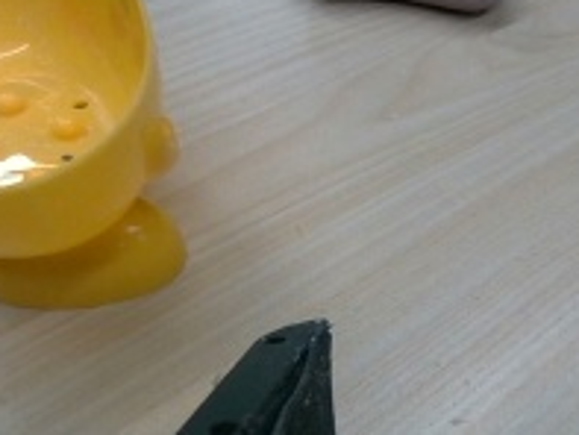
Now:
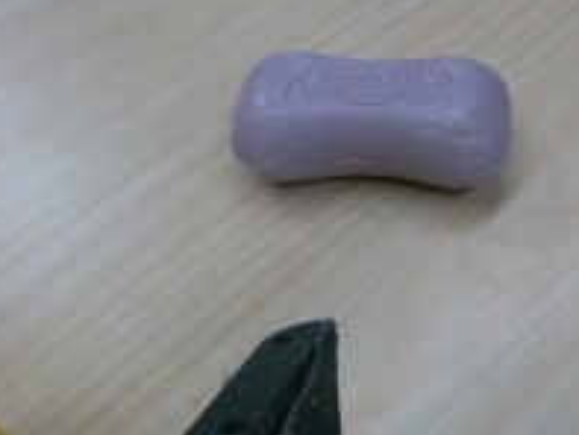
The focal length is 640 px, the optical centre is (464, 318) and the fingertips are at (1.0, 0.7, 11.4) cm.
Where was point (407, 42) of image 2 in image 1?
out of view
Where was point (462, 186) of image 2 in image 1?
[475, 8]
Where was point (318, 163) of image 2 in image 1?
out of view
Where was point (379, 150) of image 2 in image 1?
out of view
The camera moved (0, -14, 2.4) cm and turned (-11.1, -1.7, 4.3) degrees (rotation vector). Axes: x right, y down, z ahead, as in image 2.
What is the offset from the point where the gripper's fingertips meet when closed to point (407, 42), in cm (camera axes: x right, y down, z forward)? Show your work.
Match in image 1: out of view, so can't triangulate
Depth by eye ≈ 26.3 cm
Right of the camera = (x - centre x) · depth / focal length = (407 - 464) · 26.3 / 640 = -2.3 cm
Down from the camera = (y - centre y) · depth / focal length = (42 - 318) · 26.3 / 640 = -11.3 cm
From the fingertips = (right, down, depth) - fingertips = (-2.3, -11.3, 26.3) - (1.0, 0.7, 11.4) = (-3.3, -12.0, 14.9) cm
Is that point where the fingertips would close? no
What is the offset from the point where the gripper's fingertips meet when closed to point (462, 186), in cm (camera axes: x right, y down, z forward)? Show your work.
Match in image 1: (475, 8)
Lens distortion: small
With the camera's turn undone = (475, 8) rotated by (11.1, 1.7, -4.3) degrees = (465, -164)
Parallax in y = -164 - 186 = -350 px
Pixels from centre = -164 - 318 = -482 px
Depth = (focal length · move down - pixels from centre · move ahead) / parallax = (640 · (-14) - (-482) · 2.4) / (-350) = (-8960 - (-1156.8)) / (-350) = -7803.2 / (-350) = 22.3 cm
Right of the camera = (x - centre x) · depth / focal length = (462 - 464) · 22.3 / 640 = -0.1 cm
Down from the camera = (y - centre y) · depth / focal length = (186 - 318) · 22.3 / 640 = -4.6 cm
From the fingertips = (right, down, depth) - fingertips = (-0.1, -4.6, 22.3) - (1.0, 0.7, 11.4) = (-1.1, -5.3, 10.9) cm
Is that point where the fingertips would close? no
